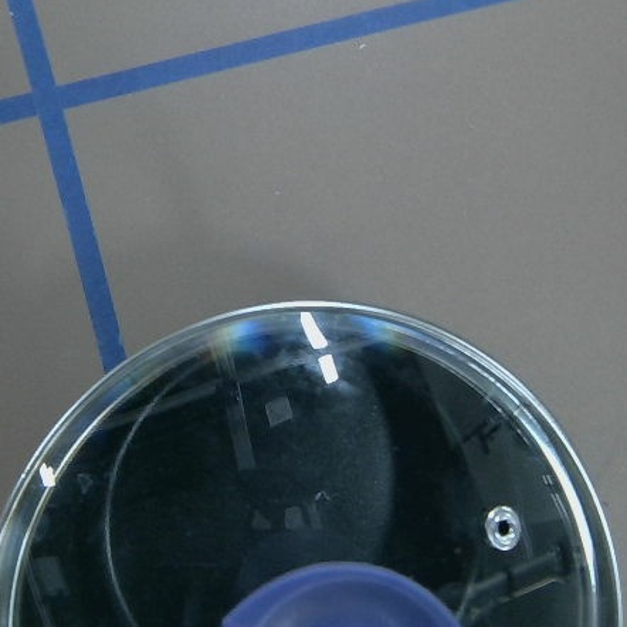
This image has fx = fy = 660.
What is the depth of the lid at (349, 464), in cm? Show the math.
Actual size ~ 18.0 cm
Edge pixels: (30, 464), (579, 464)
Size in the image = 579 - 30 = 549 px
Distance from the camera = focal length * actual size / size in the image = 660 * 18.0 / 549 = 21.6 cm
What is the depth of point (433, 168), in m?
0.277
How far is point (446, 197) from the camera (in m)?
0.277
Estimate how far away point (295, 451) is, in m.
0.232
